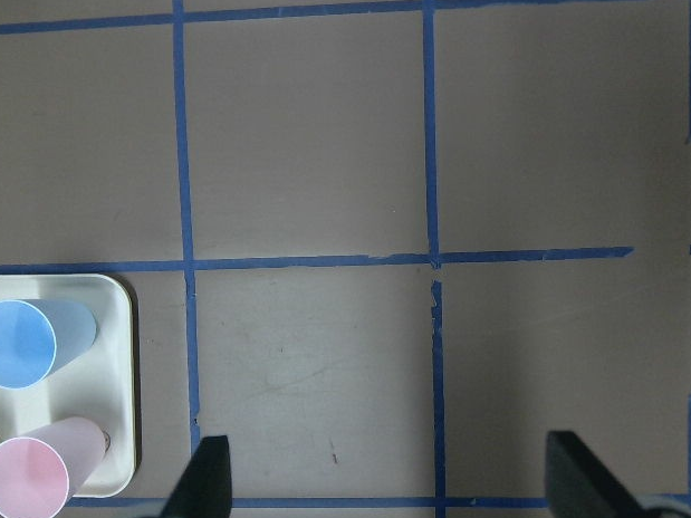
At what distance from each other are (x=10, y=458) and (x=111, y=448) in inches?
3.53

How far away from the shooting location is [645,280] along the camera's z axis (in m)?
0.486

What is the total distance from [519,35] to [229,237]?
33.2 centimetres

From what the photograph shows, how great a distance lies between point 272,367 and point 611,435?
33.1 centimetres

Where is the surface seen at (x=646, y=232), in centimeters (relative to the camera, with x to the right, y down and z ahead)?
(28.2, -2.5, 48.4)

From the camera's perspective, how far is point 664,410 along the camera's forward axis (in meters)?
0.491

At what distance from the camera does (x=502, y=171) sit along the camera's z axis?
48.7 centimetres

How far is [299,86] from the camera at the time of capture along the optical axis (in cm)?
49.2

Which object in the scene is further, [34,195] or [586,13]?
[34,195]

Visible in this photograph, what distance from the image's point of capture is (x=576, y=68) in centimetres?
47.9

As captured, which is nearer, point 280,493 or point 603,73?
point 603,73

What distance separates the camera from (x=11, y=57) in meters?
0.503

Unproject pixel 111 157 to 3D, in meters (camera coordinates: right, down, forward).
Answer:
(-0.228, -0.098, 0.504)

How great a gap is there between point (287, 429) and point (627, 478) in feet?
1.085

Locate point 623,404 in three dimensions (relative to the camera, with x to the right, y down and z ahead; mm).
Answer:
(264, 139, 492)

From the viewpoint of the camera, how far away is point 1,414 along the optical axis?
0.519 metres

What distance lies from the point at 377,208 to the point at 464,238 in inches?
3.44

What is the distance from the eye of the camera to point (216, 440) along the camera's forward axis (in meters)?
0.143

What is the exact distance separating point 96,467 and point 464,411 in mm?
368

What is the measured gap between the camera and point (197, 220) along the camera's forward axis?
503 millimetres
